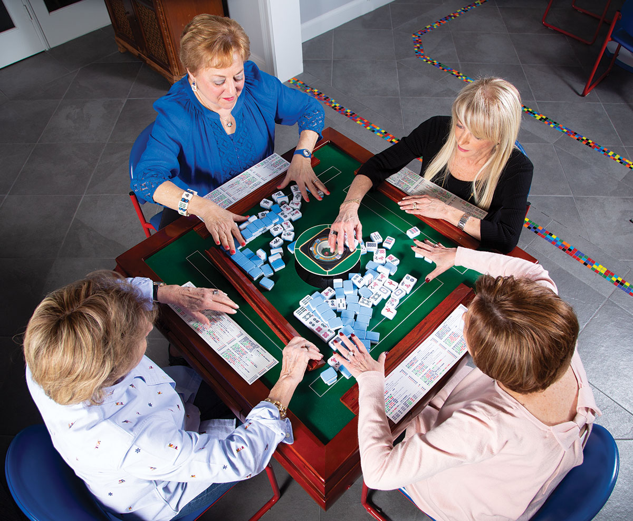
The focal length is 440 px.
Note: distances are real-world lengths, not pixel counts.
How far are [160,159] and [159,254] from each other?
0.54 m

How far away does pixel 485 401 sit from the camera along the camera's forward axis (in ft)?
4.70

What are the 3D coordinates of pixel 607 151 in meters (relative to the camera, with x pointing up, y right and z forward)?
(1.02, 2.72, 4.14)

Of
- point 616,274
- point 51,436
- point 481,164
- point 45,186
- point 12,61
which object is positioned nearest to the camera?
point 51,436

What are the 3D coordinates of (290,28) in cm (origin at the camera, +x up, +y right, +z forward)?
(235, -26, 449)

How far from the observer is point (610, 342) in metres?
2.95

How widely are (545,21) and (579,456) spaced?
6.02 meters

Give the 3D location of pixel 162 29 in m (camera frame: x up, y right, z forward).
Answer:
(2.29, -1.53, 4.39)

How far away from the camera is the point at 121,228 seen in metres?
3.60

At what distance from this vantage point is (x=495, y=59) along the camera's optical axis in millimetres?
5188

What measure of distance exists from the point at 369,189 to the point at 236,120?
2.83ft

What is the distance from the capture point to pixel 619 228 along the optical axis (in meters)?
3.55

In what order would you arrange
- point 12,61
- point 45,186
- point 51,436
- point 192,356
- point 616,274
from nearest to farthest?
point 51,436 < point 192,356 < point 616,274 < point 45,186 < point 12,61

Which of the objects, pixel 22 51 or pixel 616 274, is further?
pixel 22 51

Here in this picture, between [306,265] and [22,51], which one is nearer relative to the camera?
[306,265]

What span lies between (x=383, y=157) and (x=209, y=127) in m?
0.95

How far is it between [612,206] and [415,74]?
2465 mm

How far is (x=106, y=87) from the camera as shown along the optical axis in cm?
489

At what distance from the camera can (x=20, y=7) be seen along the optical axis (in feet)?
16.3

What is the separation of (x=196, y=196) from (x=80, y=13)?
4.82 metres

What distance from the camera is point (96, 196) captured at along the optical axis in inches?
151

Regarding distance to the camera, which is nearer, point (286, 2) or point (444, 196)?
point (444, 196)

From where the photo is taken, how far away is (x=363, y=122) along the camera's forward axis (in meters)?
4.40
